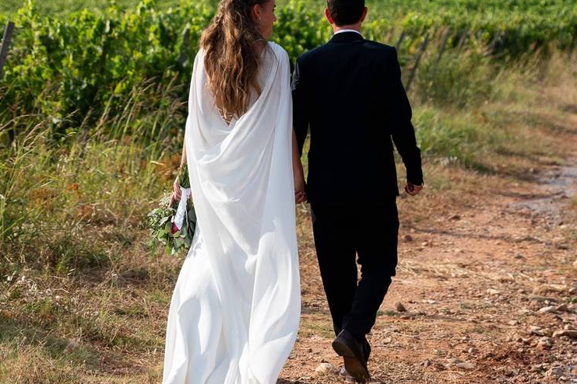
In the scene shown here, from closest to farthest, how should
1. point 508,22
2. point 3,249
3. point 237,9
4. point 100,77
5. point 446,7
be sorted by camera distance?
point 237,9 → point 3,249 → point 100,77 → point 508,22 → point 446,7

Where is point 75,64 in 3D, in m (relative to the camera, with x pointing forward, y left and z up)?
(17.83, 1.86, 1.12)

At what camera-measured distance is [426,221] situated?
723 inches

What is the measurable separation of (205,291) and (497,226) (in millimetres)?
9437

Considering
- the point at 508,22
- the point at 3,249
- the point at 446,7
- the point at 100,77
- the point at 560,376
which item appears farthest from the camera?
the point at 446,7

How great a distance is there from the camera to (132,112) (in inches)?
691

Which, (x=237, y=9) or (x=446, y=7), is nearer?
(x=237, y=9)

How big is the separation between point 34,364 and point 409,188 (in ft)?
6.24

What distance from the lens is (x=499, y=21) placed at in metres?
47.1

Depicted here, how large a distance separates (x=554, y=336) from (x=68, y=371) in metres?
3.36

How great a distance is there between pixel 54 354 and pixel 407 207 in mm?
9404

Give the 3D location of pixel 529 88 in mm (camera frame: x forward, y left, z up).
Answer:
(36829, -4337, 1868)

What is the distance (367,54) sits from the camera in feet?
29.7

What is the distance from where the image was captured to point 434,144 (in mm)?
23564

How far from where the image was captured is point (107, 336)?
1058 centimetres

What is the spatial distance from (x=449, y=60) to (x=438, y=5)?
38.1 m

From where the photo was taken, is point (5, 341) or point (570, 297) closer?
point (5, 341)

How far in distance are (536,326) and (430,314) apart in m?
0.94

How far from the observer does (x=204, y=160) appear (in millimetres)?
9047

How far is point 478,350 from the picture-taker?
437 inches

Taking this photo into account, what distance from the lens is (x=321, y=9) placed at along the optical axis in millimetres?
56847

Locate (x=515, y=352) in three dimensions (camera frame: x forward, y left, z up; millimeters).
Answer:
(11006, -1218, -865)

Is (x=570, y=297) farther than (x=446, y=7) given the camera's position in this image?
No
